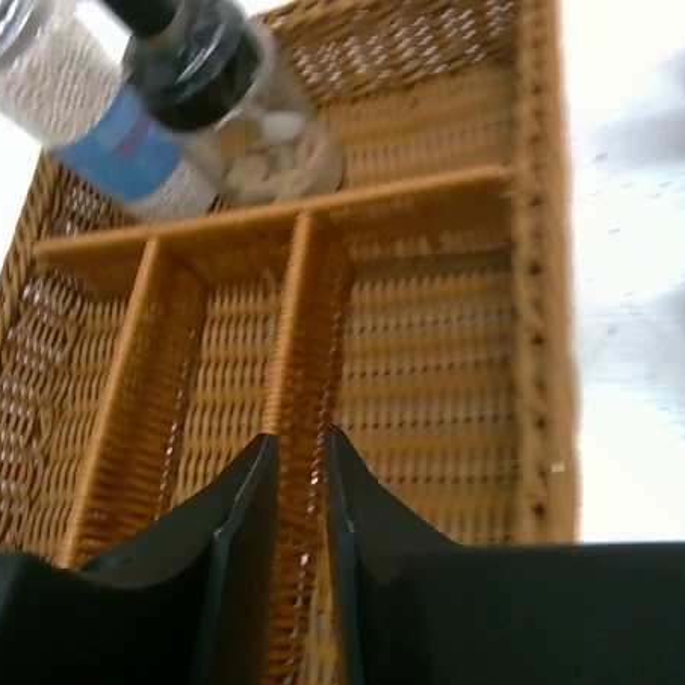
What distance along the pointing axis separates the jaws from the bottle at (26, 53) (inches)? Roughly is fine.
7 in.
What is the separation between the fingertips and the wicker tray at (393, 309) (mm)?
142 mm.
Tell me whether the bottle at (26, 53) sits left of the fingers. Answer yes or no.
Yes.
